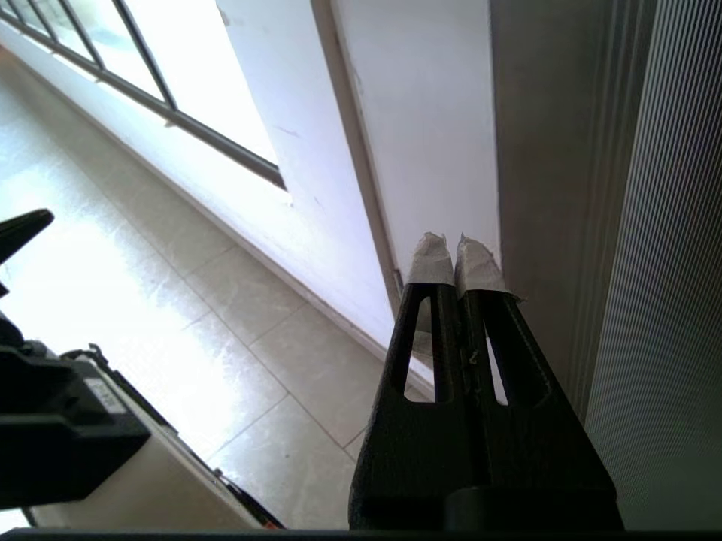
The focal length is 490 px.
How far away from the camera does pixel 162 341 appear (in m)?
2.030

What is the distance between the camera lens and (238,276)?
2.212 meters

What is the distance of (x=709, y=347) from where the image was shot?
14.65 inches

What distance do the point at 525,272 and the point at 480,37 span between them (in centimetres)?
41.0

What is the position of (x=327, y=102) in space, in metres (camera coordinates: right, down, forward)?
(-0.067, -0.339, 0.999)

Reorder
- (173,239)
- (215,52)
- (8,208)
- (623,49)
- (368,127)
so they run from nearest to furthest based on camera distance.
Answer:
(623,49) < (368,127) < (215,52) < (173,239) < (8,208)

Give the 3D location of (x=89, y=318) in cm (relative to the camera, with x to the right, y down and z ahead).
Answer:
(-117.2, 20.7, 224.4)

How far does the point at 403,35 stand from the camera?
0.759 metres

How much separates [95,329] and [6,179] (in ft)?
6.672

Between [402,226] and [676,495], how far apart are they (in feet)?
2.443

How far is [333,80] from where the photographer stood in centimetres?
94.7

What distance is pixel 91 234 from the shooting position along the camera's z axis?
108.02 inches

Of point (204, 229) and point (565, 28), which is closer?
point (565, 28)

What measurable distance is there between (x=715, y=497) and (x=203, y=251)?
2255 mm

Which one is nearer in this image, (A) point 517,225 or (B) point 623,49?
(B) point 623,49

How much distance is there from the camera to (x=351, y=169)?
42.66 inches

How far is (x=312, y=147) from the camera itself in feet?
3.858

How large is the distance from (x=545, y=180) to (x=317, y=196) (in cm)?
74.9

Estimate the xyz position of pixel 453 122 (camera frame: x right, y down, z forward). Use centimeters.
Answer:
(14.9, -24.1, 78.2)

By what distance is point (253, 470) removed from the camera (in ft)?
4.999

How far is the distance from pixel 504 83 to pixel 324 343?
4.324 ft

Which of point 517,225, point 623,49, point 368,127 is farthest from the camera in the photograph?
point 368,127

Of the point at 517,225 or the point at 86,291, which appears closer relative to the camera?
the point at 517,225
